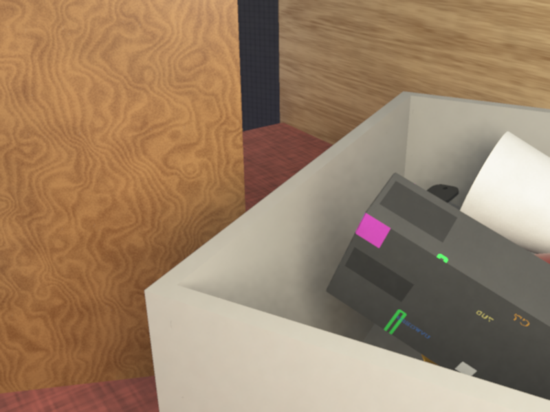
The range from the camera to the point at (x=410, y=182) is 34.2 cm.
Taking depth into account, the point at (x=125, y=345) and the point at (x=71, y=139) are 19.2 cm apart.
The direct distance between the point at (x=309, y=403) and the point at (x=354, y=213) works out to 25.3 cm.
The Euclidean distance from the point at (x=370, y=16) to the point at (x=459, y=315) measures 69.4 cm.
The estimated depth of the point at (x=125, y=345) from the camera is 54.9 cm.
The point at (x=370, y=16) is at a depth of 93.8 cm.
